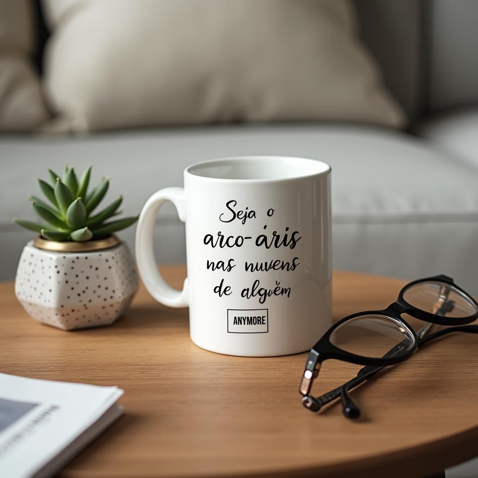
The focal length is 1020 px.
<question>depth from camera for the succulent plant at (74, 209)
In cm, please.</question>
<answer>58.6 cm</answer>
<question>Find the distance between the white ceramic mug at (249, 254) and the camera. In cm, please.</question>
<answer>53.8 cm</answer>
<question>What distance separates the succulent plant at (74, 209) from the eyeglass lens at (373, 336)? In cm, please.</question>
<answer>18.5 cm</answer>
